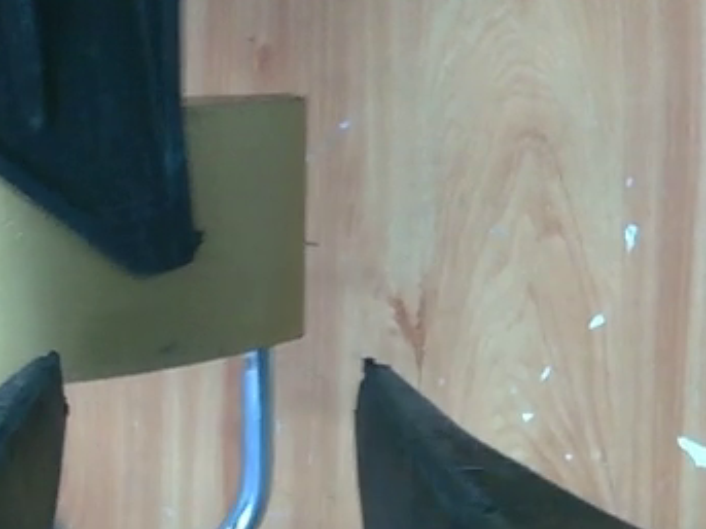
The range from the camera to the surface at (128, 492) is 0.334 metres.
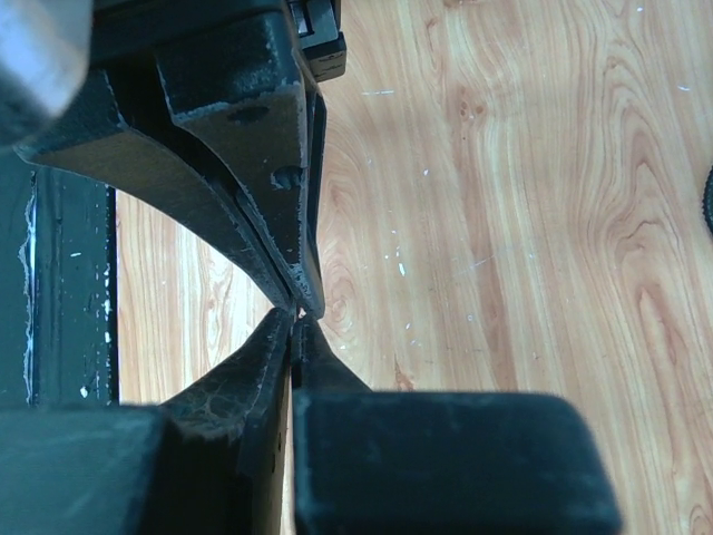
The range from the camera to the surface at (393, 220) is 0.335 metres.
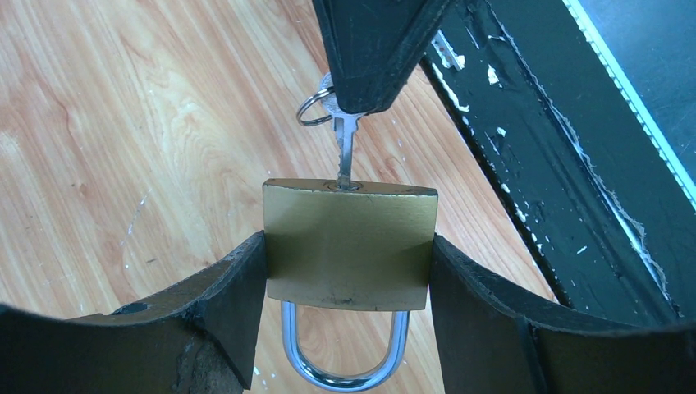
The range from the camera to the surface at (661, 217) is 0.259 metres.
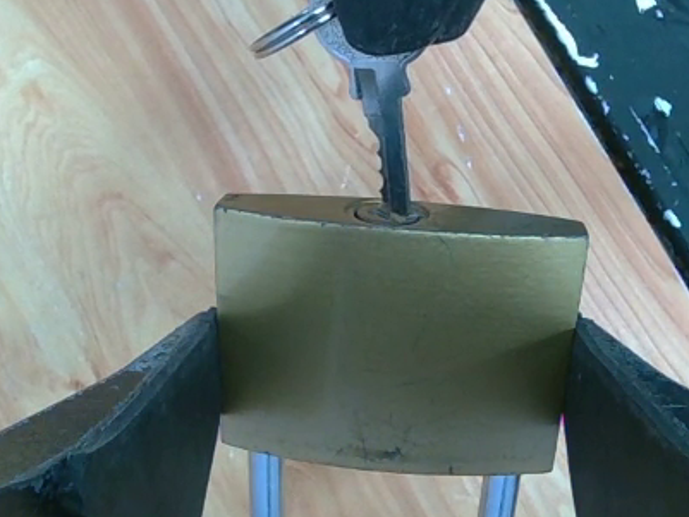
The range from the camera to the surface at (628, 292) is 0.266 metres.
